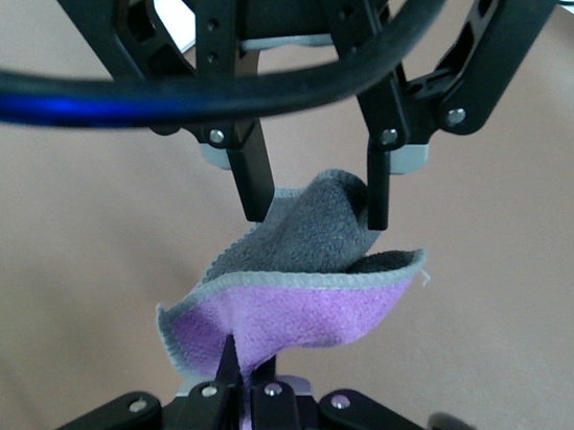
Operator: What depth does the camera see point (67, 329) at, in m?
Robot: About 0.513 metres
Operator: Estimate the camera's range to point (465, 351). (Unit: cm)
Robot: About 47.0 centimetres
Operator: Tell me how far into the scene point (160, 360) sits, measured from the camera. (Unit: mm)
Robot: About 494 millimetres
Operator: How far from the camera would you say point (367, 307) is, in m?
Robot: About 0.122 metres
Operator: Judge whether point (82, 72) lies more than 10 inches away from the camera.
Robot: Yep
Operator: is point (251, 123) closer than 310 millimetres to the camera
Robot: Yep
